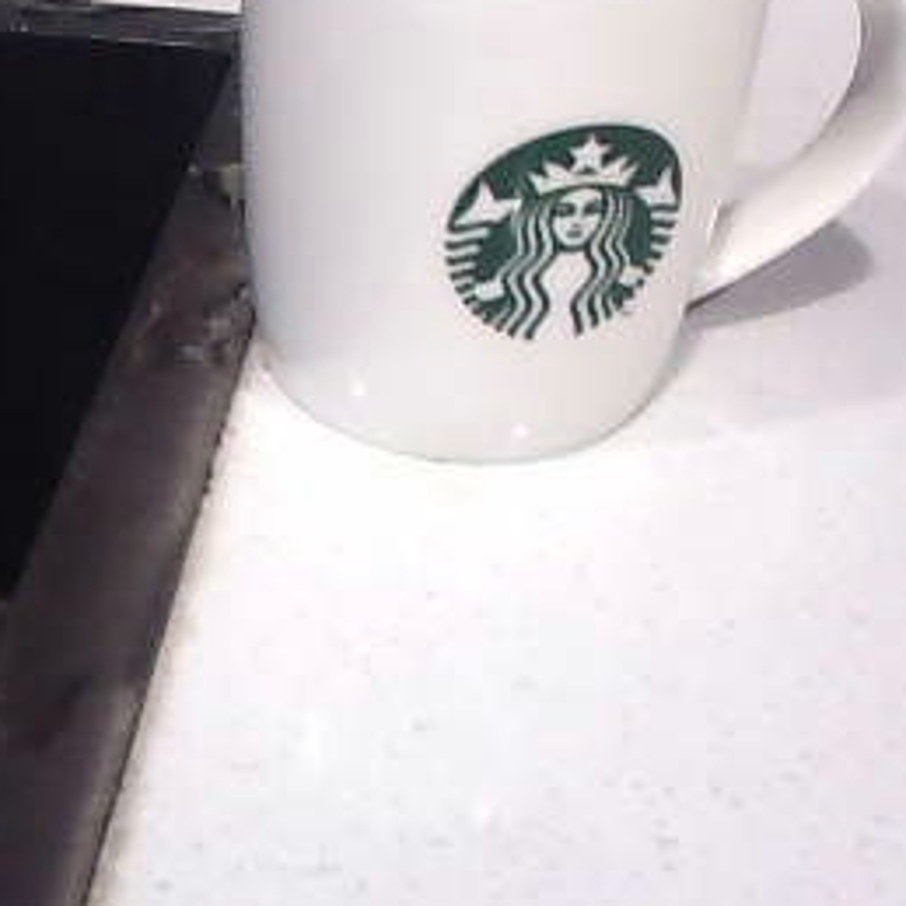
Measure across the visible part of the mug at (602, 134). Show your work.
Real size ≈ 12.3 cm
Edges: (246, 134), (900, 134)
Size in the image = 900 − 246 = 654 px
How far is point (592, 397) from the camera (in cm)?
27.6
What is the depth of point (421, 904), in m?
0.205
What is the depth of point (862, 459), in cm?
28.3
